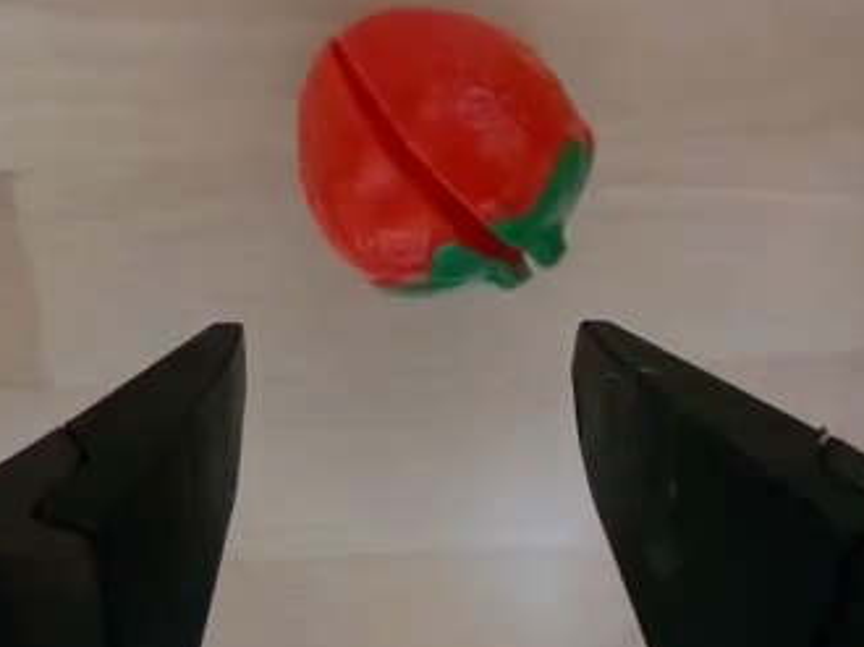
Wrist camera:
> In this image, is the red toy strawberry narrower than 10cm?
Yes
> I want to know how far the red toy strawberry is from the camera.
The depth is 11.5cm.
